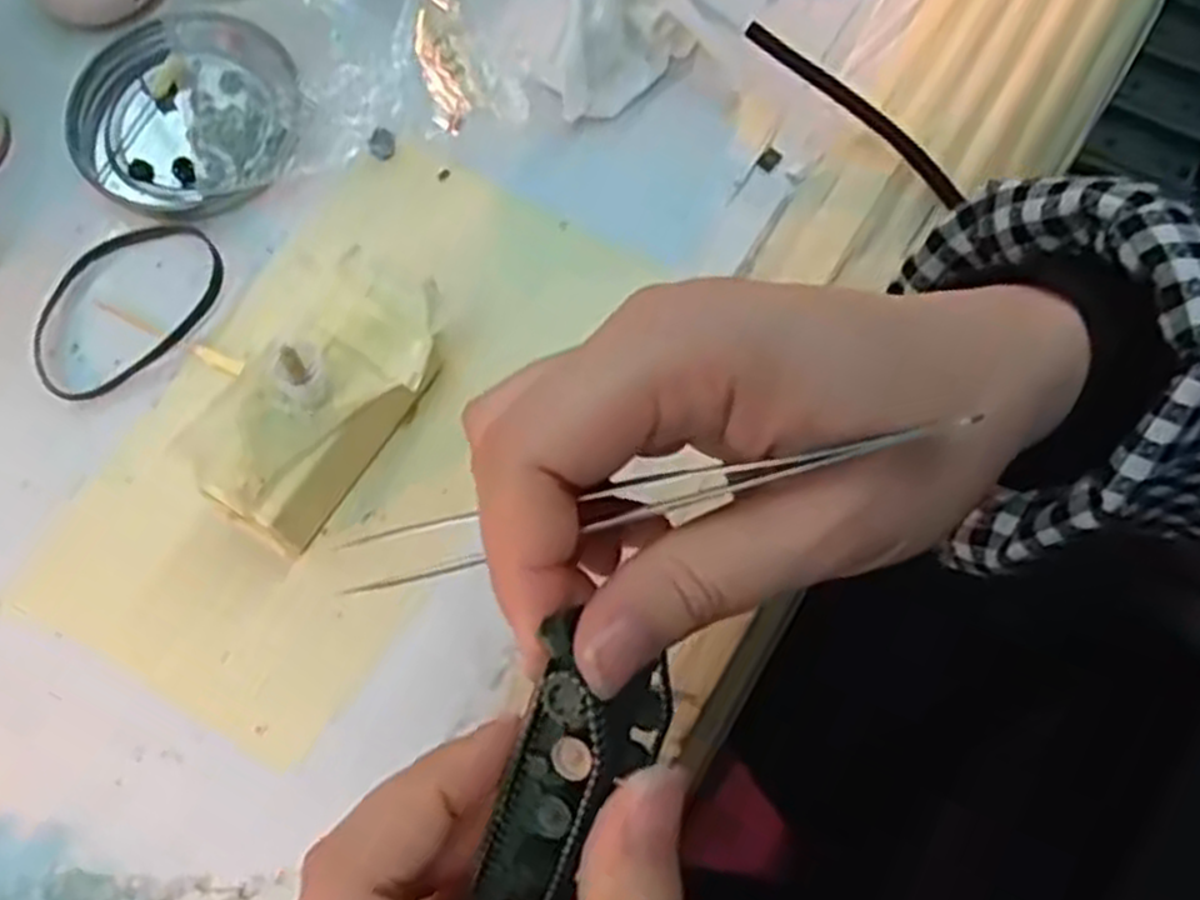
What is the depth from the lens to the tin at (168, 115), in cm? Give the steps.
Edges: (63, 117), (302, 117)
Real span across the view: about 8.2 cm
Span in the image = 302 - 63 = 239 px
Focal length: about 980 px
Depth = focal length * real span / span in the image = 980 * 8.2 / 239 = 33.6 cm
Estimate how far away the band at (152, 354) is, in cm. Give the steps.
Edges: (35, 371), (211, 239)
Real span across the view: about 7.2 cm
Span in the image = sqrt((211 - 35)^2 + (371 - 239)^2) = 220 px
Depth = focal length * real span / span in the image = 980 * 7.2 / 220 = 32.1 cm
